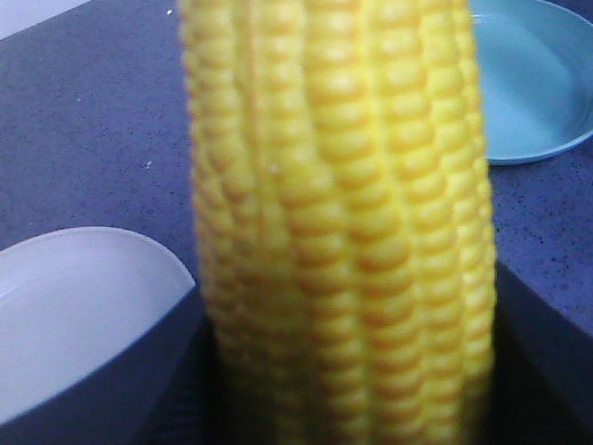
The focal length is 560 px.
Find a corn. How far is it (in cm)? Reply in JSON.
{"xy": [343, 194], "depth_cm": 7.3}
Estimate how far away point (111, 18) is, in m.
0.609
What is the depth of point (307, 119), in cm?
7.4
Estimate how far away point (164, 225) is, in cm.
41.9
